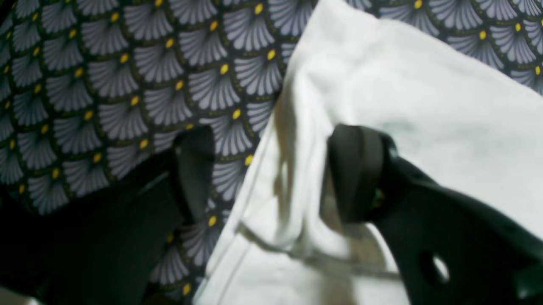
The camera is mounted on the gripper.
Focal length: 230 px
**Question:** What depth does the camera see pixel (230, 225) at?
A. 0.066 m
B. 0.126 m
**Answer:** B.

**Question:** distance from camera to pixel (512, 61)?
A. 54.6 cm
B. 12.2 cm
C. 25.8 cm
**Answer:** B.

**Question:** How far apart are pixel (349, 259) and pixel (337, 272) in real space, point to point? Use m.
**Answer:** 0.012 m

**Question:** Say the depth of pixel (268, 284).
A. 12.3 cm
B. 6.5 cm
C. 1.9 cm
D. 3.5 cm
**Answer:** A.

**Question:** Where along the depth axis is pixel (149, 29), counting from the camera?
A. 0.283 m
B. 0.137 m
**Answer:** B.

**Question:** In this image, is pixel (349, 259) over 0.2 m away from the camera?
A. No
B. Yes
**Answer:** A.

